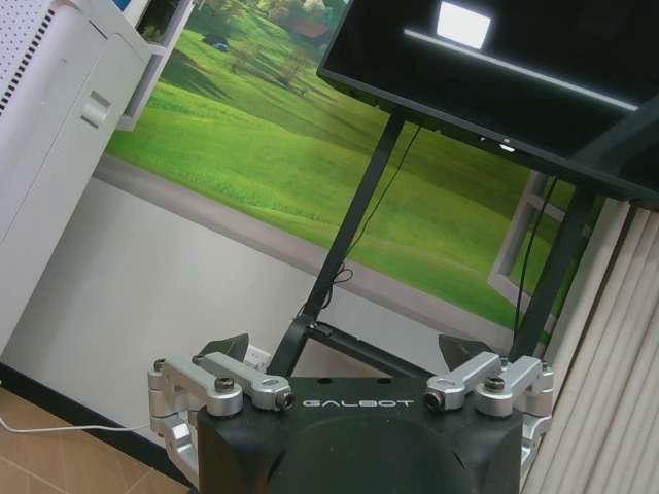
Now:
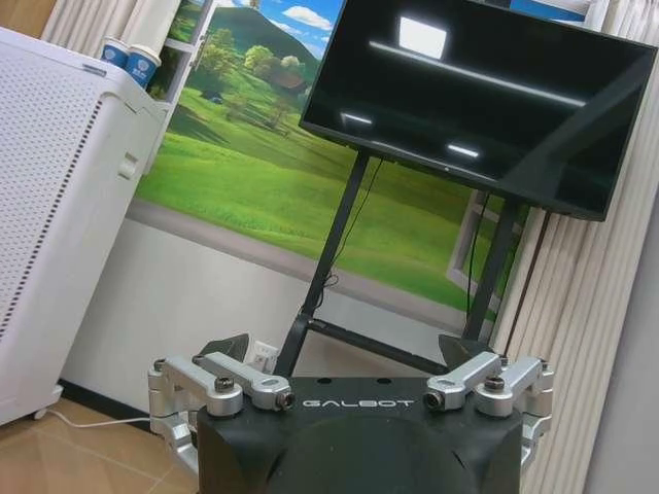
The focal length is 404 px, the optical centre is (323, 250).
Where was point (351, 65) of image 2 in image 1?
[391, 0]
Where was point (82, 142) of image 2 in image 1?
[25, 62]
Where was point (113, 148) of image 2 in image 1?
[71, 79]
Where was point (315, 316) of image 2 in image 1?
[320, 319]
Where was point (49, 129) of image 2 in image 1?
out of view
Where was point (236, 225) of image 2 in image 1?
[232, 200]
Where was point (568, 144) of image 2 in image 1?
out of view
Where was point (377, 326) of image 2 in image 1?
[396, 338]
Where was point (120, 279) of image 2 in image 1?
[89, 254]
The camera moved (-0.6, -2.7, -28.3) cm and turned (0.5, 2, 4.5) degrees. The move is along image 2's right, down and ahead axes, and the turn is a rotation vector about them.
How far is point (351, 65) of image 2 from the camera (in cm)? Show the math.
Match in image 1: (391, 0)
Lens distortion: small
Corrected for the turn = (391, 0) rotated by (-0.5, -2, -4.5) degrees = (357, 2)
Parallax in y = 2 - 65 = -63 px
Pixels from centre = 2 - 250 = -248 px
Depth = (focal length · move down - pixels from centre · move ahead) / parallax = (404 · (-2.7) - (-248) · (-28.3)) / (-63) = (-1090.8 - 7018.4) / (-63) = -8109.2 / (-63) = 128.7 cm
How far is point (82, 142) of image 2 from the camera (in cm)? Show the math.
Match in image 1: (25, 62)
Lens distortion: small
Corrected for the turn = (25, 62) rotated by (-0.5, -2, -4.5) degrees = (-10, 86)
Parallax in x = -10 - 82 = -92 px
Pixels from centre = -10 - 323 = -333 px
Depth = (focal length · move right - pixels from centre · move ahead) / parallax = (404 · (-0.6) - (-333) · (-28.3)) / (-92) = (-242.4 - 9423.9) / (-92) = -9666.3 / (-92) = 105.1 cm
